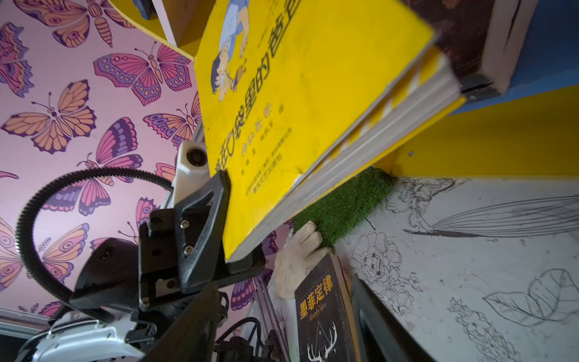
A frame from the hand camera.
Q: I need to know whether the beige glove is less than 0.7 m from the hand's fingertips.
A) Yes
B) No
A: A
Q: I need to know whether the yellow cartoon book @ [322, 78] is less than 0.18 m from the hand's fingertips.
A) No
B) Yes
A: B
